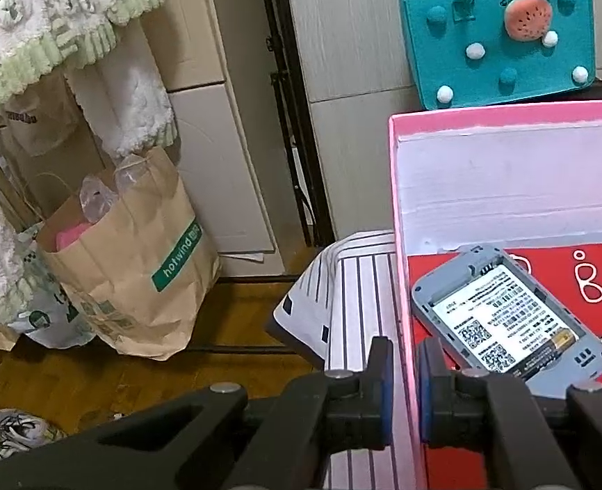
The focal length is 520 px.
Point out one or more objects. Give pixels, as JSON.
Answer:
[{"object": "pink box", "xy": [402, 230]}]

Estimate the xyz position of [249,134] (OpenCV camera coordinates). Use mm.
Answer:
(-120, -247, 1157)

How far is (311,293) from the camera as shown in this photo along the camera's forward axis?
430 millimetres

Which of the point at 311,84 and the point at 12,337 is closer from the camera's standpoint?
the point at 311,84

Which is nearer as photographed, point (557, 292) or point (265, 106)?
point (557, 292)

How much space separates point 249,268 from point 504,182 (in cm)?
113.3

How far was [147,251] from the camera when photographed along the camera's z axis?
0.951m

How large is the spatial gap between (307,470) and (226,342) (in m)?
1.199

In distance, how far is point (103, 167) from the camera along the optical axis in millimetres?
1151

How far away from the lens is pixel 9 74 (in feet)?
2.025

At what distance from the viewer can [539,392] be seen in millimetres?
212

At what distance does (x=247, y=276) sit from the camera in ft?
4.575

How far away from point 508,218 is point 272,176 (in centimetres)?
102.0

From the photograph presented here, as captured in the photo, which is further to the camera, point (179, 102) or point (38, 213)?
point (38, 213)

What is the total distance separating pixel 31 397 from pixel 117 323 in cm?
51.3

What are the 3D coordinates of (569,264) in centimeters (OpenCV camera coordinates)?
(15.2, 1.2, 26.8)

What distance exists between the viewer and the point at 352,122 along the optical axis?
981 mm

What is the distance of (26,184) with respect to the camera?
1.226 metres
